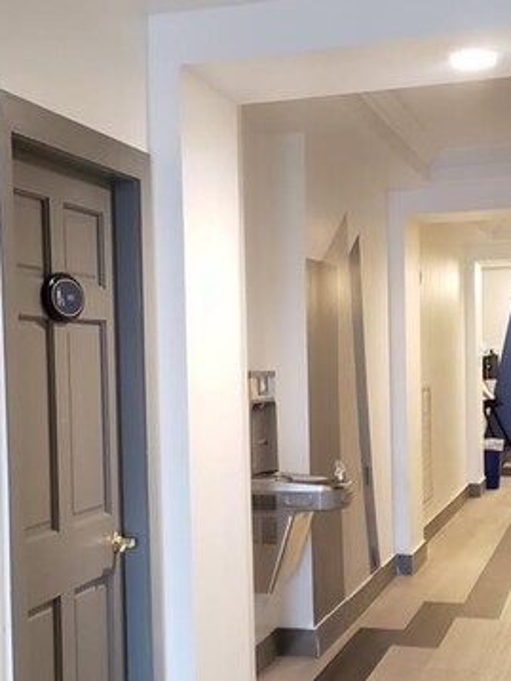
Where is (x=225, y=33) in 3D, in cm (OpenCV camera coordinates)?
(-10, -96, 382)

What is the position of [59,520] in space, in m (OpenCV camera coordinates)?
(-0.54, 0.49, 3.24)

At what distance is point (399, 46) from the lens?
3.74 metres

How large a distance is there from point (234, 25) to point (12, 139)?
112cm

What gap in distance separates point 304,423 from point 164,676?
2.21 m

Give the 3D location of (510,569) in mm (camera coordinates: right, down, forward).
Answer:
(1716, 1556, 8217)

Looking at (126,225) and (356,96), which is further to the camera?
(356,96)

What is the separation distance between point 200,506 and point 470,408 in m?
8.48

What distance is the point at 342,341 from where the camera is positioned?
665cm

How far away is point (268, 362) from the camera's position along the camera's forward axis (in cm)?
578

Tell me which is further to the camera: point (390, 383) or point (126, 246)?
point (390, 383)

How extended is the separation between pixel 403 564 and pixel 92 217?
5080 millimetres

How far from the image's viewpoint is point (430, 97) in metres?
6.31

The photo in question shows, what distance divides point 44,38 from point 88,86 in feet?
0.96

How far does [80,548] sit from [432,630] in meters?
3.44

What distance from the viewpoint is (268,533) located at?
5322 millimetres

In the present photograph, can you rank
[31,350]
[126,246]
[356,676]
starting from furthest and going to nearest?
[356,676] > [126,246] > [31,350]

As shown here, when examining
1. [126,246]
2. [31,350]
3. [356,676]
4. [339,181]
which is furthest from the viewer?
[339,181]

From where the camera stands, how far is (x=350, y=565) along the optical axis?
6.64 m

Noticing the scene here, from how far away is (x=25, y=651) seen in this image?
2822 millimetres

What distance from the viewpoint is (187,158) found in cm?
386

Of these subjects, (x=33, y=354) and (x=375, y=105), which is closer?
(x=33, y=354)

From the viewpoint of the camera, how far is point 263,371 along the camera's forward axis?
5.63 metres
